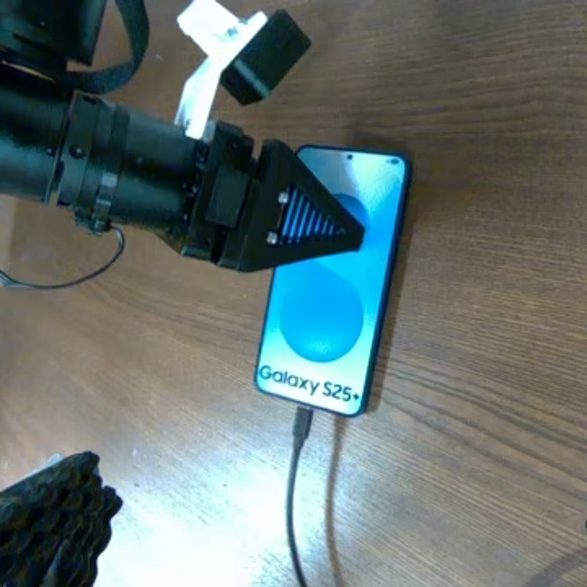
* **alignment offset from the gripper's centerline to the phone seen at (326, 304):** 0.9 in to the left, 2.8 in down
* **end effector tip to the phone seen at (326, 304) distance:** 9.3 in
